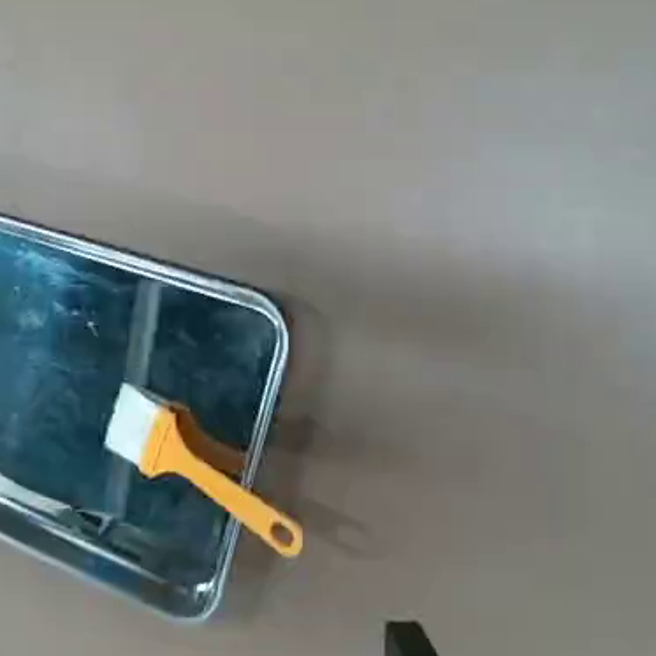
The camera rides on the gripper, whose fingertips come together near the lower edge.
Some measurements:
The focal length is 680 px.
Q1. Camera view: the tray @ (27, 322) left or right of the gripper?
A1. Left

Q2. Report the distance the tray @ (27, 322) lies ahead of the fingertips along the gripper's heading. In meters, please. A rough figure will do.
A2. About 0.29 meters

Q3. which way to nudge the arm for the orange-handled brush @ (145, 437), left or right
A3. Left

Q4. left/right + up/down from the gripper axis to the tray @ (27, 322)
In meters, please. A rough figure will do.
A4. Left 0.12 meters, then up 0.06 meters

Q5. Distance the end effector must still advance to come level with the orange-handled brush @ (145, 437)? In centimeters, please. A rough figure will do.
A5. About 25 centimeters

